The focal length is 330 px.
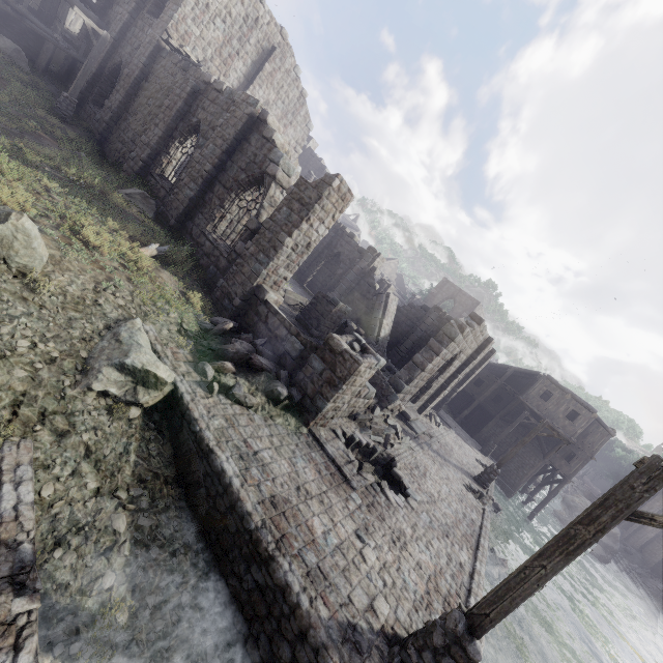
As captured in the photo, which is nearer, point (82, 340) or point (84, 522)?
point (84, 522)

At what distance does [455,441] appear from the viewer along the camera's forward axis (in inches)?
895

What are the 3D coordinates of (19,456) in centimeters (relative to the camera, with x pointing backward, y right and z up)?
(-428, -403, -161)

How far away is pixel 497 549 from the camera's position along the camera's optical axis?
17.2m

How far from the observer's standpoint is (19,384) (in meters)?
4.74

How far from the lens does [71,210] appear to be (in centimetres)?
862

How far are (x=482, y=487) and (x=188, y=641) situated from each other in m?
16.9

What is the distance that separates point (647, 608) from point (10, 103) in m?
58.0

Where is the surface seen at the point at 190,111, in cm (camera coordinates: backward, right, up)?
(-1513, -646, 1005)

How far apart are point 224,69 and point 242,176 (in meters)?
12.6

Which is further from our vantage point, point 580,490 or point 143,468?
point 580,490

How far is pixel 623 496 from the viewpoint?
14.4 feet

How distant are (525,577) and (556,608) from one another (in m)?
18.6

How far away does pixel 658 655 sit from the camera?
23.1 meters

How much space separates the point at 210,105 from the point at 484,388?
3383 cm

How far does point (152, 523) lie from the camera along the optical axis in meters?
5.27

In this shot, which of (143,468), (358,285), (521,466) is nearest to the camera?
(143,468)

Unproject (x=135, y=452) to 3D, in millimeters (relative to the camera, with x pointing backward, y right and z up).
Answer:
(-5668, -3357, -2063)

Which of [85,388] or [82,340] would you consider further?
[82,340]

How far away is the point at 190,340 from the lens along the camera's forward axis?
8.65 meters

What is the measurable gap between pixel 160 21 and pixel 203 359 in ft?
66.0

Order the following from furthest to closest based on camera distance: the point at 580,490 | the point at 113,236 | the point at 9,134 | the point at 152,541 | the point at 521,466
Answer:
the point at 580,490, the point at 521,466, the point at 9,134, the point at 113,236, the point at 152,541

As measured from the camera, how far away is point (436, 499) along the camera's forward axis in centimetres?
1170
